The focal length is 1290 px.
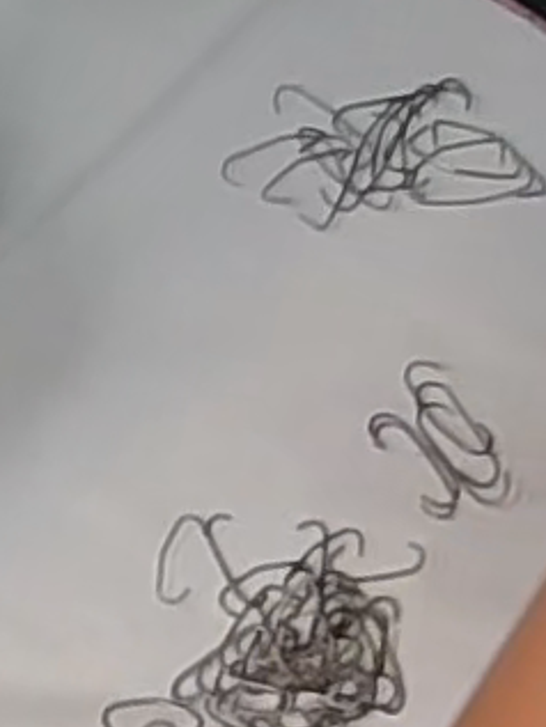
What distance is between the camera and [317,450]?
1.544 ft

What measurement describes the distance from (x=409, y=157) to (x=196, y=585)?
193mm

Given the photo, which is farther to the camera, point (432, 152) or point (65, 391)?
point (432, 152)

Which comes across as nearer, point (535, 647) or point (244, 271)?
point (535, 647)

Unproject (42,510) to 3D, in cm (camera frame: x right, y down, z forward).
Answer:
(-8.1, 5.2, 45.3)

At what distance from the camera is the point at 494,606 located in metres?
0.451

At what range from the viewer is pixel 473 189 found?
1.684ft

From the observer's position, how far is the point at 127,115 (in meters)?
0.519

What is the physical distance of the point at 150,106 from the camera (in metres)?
0.520

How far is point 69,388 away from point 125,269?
52 millimetres

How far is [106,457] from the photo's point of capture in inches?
18.20

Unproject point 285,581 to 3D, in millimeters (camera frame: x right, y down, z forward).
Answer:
(4, 74, 451)

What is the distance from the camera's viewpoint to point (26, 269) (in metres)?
0.486

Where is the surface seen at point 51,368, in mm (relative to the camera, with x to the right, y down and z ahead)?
(-81, 2, 470)

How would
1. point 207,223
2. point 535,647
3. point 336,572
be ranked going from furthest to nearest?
point 207,223 → point 336,572 → point 535,647

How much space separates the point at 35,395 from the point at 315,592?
0.398 ft

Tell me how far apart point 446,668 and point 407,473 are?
0.068 meters

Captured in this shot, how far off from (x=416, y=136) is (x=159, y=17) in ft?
0.389

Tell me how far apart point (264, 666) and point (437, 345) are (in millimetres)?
134

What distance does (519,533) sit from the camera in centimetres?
46.0

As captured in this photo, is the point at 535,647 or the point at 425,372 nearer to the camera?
the point at 535,647

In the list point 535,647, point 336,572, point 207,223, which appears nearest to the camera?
point 535,647

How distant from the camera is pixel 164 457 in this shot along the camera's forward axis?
0.464 m
